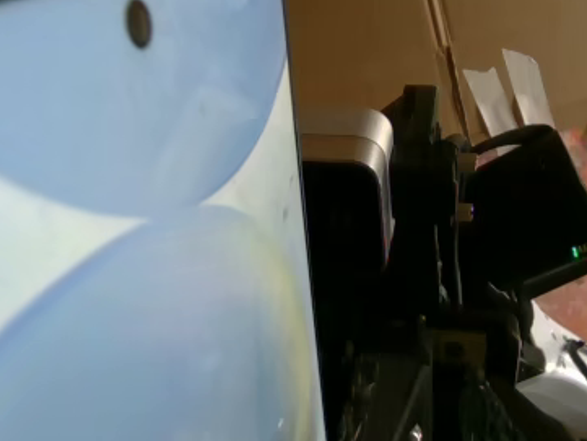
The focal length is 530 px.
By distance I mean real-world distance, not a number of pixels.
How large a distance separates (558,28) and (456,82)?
0.593 feet

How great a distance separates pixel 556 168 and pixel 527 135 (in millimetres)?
20

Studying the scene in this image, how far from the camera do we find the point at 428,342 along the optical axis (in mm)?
156

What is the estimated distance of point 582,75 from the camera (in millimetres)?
837

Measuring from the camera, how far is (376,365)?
0.142m

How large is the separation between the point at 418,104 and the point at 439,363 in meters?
0.079

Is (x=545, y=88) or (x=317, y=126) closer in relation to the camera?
(x=317, y=126)

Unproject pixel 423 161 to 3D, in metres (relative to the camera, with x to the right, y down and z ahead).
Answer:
(0.034, -0.015, 0.134)

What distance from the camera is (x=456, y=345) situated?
16.0 cm

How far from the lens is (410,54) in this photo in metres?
0.829

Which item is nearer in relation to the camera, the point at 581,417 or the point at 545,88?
the point at 581,417

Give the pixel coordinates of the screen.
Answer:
[64, 238]

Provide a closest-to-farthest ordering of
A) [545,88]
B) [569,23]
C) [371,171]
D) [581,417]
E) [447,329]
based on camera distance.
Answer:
[371,171], [447,329], [581,417], [569,23], [545,88]

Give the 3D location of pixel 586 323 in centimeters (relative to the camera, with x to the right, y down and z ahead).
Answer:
(70.5, 24.8, 120.4)

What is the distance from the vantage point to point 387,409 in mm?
132

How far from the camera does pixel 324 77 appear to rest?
2.814ft

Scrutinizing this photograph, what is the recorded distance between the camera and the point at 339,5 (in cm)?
79.0

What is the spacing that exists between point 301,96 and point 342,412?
0.792 m
